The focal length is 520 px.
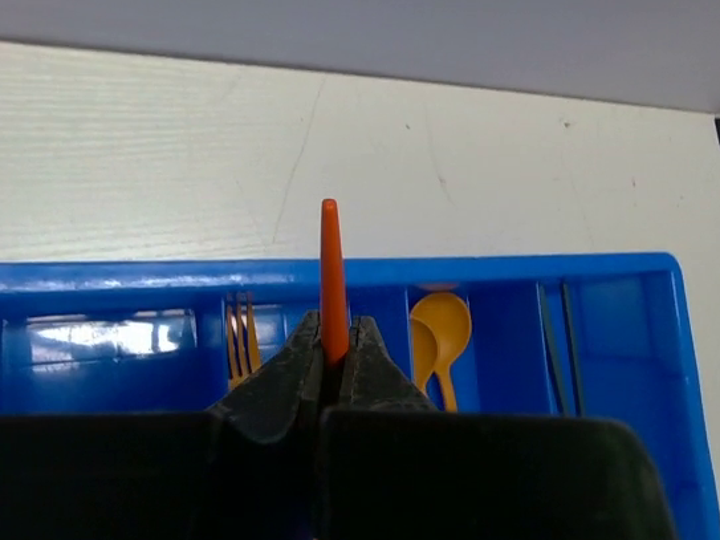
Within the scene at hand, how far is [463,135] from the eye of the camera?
1.139 ft

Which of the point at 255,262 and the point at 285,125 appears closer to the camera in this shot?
the point at 255,262

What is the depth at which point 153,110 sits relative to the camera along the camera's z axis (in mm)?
260

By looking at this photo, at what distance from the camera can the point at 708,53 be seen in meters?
0.36

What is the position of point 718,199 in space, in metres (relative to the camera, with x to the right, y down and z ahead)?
(0.327, -0.064, 0.469)

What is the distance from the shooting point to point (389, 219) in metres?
0.31

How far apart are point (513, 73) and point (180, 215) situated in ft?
0.77

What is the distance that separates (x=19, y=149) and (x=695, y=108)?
1.726ft

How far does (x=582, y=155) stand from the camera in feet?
1.30

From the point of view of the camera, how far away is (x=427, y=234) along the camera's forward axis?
323mm

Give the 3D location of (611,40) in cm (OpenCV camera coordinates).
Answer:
(15.7, -14.3, 32.0)

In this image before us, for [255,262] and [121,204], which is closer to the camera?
[255,262]

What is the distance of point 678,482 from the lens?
0.29 metres

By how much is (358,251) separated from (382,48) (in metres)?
0.12

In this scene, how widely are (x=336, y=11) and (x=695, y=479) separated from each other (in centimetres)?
31.2

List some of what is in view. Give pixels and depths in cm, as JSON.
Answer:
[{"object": "thin orange utensil", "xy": [329, 270], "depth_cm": 12.4}, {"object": "orange forks", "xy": [241, 335], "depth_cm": 25.1}, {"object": "blue tray", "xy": [81, 283], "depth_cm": 15.9}, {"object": "yellow-orange spoons", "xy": [440, 329], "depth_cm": 29.3}]

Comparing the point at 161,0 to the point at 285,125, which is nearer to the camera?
the point at 161,0

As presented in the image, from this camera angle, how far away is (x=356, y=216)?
0.992 ft
